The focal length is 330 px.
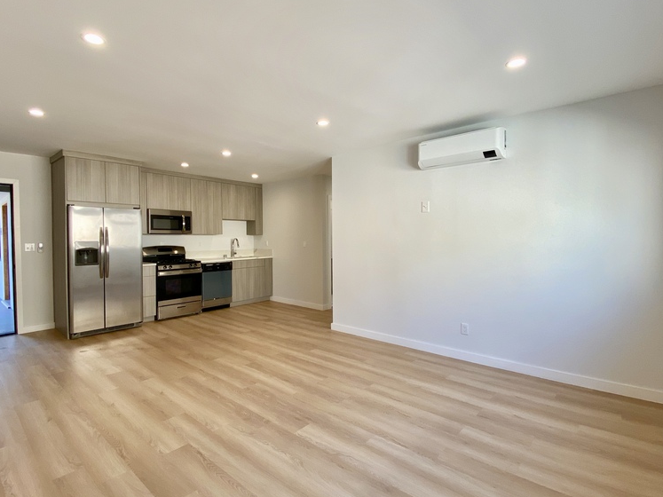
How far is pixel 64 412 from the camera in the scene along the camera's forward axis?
7.83 feet

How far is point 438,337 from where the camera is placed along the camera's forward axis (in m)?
3.99

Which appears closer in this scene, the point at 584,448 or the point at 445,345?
the point at 584,448

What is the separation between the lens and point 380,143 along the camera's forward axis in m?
4.26

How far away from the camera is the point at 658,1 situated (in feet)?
5.87

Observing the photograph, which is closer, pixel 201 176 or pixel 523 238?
pixel 523 238

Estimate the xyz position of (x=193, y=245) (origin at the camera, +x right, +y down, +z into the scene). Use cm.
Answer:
(-281, -7, 644)

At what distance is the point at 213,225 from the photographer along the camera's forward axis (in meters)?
6.44

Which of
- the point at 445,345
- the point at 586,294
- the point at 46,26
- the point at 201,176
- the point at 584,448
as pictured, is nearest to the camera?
the point at 46,26

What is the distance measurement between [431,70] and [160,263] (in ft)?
16.2

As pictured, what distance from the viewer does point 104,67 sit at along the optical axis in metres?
2.11

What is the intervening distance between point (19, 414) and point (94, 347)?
1648 mm

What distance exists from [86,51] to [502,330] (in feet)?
13.8

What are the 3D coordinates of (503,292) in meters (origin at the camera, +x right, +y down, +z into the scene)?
(1.73, 0.45, 3.55)

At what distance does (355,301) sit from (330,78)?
9.87ft

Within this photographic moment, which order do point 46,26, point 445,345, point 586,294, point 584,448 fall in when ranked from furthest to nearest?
point 445,345 > point 586,294 > point 584,448 > point 46,26

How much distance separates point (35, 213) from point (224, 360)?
3659mm

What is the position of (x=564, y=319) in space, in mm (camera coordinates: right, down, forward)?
(2112, 644, 3242)

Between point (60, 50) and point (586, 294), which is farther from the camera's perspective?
point (586, 294)

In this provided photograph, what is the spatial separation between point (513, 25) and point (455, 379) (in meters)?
2.83

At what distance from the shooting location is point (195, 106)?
2826 mm

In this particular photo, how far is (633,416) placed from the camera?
2.68m

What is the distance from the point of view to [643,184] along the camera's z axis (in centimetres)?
292
